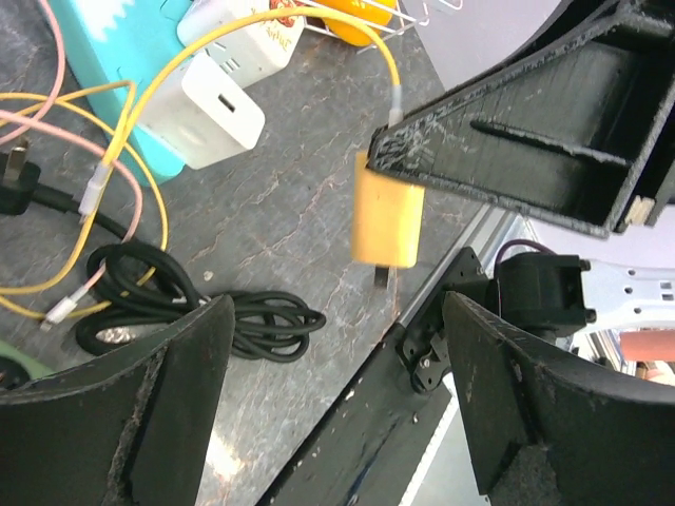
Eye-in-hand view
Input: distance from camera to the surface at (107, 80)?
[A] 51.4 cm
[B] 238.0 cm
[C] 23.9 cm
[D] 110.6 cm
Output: C
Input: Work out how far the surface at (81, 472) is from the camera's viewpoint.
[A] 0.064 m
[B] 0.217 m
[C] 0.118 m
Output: A
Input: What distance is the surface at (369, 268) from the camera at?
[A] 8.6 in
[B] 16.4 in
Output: B
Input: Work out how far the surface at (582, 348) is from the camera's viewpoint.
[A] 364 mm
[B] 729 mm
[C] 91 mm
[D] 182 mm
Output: B
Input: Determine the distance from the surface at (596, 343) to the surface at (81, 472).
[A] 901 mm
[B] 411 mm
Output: A
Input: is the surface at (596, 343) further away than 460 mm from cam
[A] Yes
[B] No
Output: A
